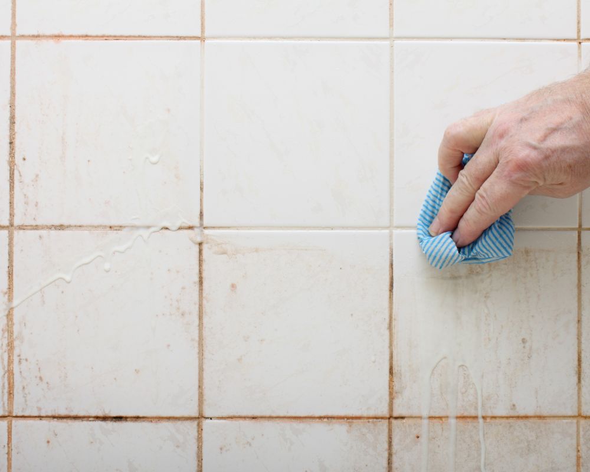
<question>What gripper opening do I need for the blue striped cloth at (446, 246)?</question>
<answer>The breadth of the blue striped cloth at (446, 246) is about 7.6 cm.</answer>
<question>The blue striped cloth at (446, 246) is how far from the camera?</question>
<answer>The blue striped cloth at (446, 246) sits 50.7 cm from the camera.</answer>
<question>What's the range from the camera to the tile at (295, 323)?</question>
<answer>From the lens, the tile at (295, 323) is about 53.7 cm away.</answer>
